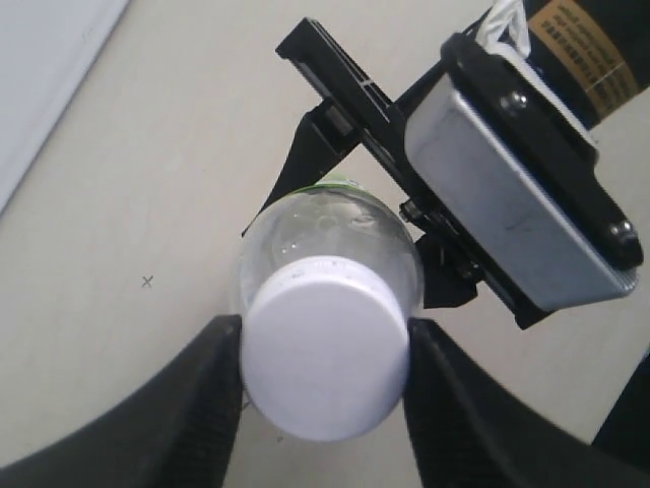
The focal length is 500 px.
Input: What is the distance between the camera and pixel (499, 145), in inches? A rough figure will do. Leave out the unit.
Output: 5
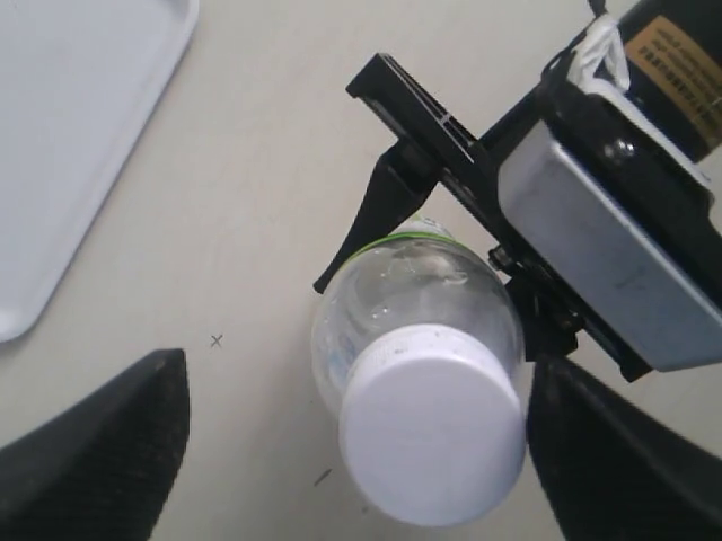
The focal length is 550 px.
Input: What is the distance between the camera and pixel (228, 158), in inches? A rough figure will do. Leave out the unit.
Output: 13
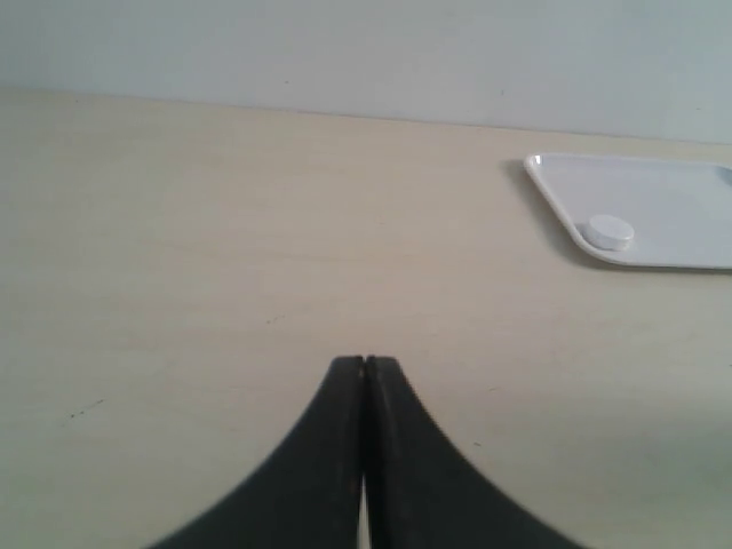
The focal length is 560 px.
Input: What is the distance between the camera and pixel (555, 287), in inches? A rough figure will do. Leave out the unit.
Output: 17
